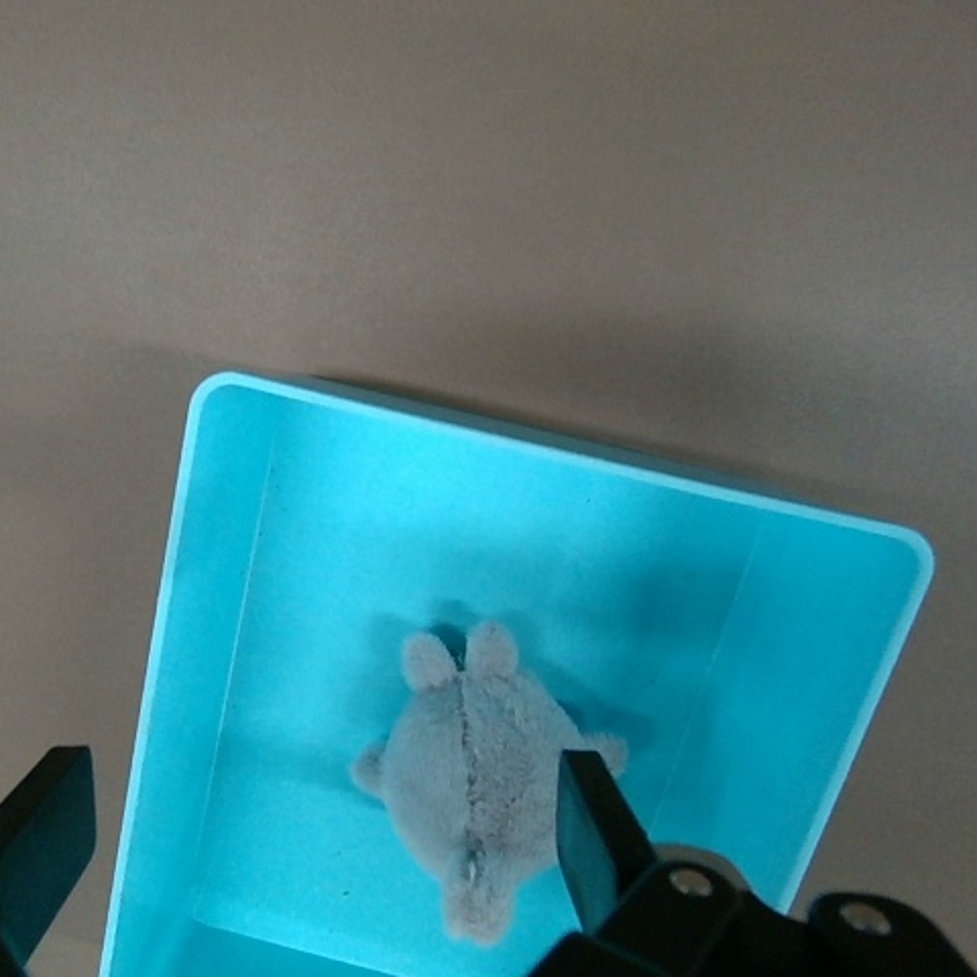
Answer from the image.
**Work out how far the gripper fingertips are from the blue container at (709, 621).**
9.9 inches

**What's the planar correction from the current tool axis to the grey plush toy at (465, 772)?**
1.9 inches to the right / 2.6 inches down

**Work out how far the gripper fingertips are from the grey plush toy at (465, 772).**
7.0 inches

